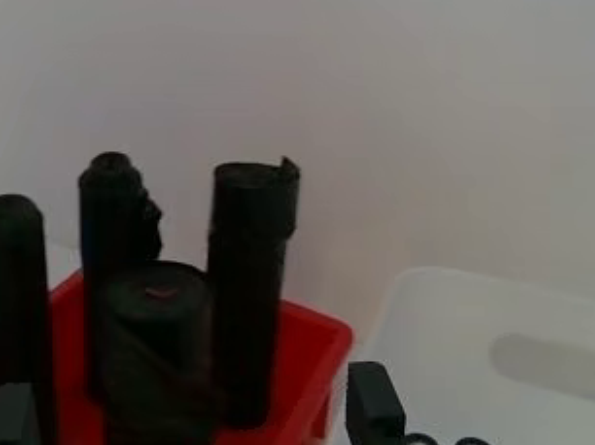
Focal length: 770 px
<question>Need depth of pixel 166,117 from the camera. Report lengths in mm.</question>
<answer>Looks like 562mm.</answer>
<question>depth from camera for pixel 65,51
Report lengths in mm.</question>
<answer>It's about 571mm away.</answer>
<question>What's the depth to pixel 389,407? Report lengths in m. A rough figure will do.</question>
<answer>Around 0.16m.</answer>
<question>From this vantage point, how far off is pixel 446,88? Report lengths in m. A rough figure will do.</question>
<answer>Looks like 0.48m.</answer>
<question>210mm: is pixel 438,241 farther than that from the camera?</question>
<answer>Yep.</answer>
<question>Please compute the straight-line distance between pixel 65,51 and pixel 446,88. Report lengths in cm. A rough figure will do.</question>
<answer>Best guess: 29cm.</answer>
